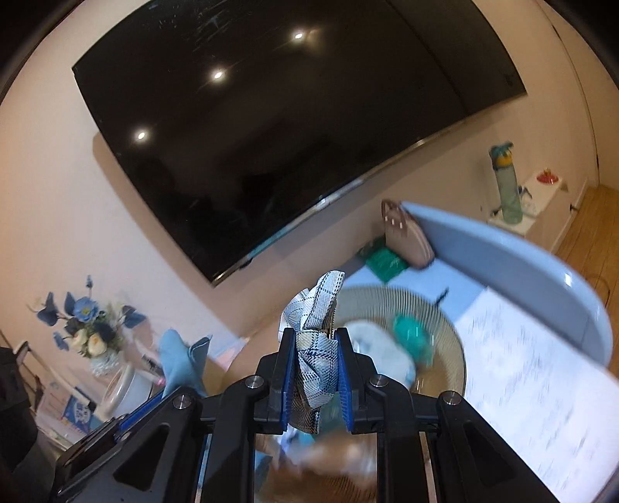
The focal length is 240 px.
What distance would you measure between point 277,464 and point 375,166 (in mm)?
408

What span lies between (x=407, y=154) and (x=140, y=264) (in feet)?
1.79

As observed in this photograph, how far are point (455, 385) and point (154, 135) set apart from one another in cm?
45.7

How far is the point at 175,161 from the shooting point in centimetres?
26.5

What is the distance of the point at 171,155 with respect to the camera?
0.26 m

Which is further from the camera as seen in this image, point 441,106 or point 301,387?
point 441,106

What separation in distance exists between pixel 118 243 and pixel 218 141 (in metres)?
0.31

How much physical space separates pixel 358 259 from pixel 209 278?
0.30 m

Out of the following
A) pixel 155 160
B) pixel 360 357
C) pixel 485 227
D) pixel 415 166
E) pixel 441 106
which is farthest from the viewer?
pixel 415 166

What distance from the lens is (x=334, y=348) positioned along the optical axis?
10.6cm

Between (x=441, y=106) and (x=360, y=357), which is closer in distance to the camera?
(x=360, y=357)

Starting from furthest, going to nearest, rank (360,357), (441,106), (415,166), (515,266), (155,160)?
(415,166) → (441,106) → (155,160) → (515,266) → (360,357)

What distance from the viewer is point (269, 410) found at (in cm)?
6.5

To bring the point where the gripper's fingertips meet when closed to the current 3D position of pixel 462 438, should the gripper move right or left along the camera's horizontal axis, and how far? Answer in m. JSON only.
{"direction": "right", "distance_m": 0.040}

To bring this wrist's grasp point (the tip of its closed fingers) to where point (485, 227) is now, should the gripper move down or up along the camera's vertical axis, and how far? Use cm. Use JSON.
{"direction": "up", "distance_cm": 9.3}

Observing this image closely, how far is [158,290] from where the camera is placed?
432 millimetres

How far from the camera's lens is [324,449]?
16.9 cm

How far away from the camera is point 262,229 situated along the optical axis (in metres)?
0.34

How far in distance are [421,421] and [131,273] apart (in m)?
0.54

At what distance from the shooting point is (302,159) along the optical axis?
1.012 ft

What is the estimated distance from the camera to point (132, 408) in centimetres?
14.4

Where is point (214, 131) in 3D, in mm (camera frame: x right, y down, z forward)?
(-134, -195, 263)

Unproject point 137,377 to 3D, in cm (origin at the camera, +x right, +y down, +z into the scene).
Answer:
(-16.8, 9.8, 16.7)

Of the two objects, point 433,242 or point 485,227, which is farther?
point 433,242

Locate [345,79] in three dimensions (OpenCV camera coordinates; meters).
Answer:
(0.050, -0.295, 0.268)

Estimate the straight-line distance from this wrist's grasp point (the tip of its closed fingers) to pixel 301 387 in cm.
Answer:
3.3

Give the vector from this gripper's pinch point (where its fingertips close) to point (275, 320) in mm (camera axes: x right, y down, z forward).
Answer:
(-75, 57, 343)
